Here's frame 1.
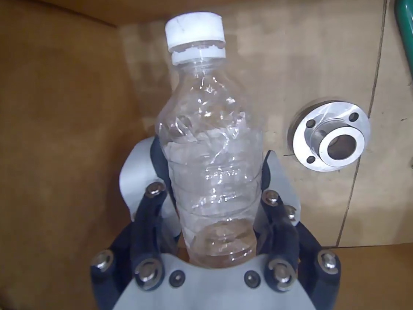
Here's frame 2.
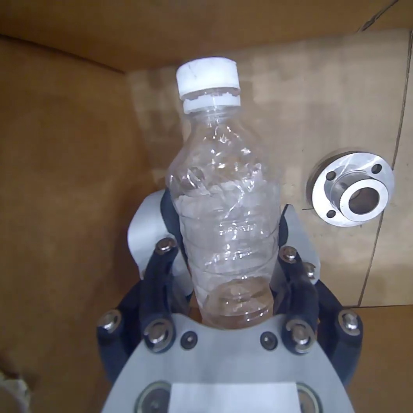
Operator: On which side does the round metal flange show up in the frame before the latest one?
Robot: right
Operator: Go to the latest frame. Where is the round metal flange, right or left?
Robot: right
